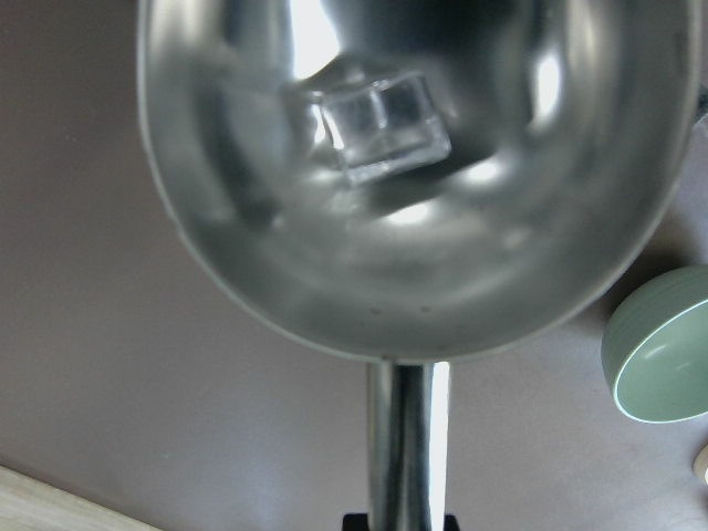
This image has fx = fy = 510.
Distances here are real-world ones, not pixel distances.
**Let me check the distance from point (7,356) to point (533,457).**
45.4 centimeters

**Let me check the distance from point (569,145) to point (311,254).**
7.6 centimeters

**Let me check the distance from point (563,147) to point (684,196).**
24.4 centimeters

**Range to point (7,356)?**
33.2 centimeters

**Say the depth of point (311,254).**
13.2 centimeters

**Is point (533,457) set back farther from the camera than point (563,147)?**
yep

